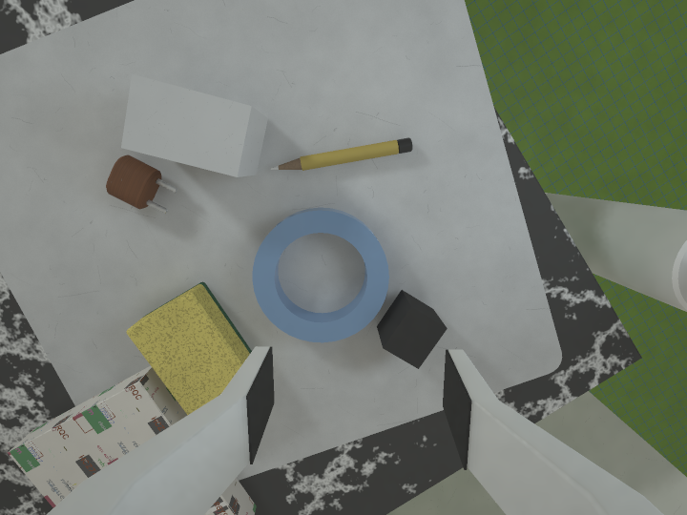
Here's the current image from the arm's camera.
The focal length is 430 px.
Can you tell how far the block seen at (x=410, y=329) is from the camera?

33.8 cm

The sponge seen at (x=191, y=346) — depth?

34.9 cm

Please report the distance between the lens and the box seen at (x=107, y=440).

36.5 cm

Depth estimate for the marker seen at (x=348, y=154), please.

34.4 cm

What distance separates the charger seen at (x=135, y=183) from the camera?

33.0 cm

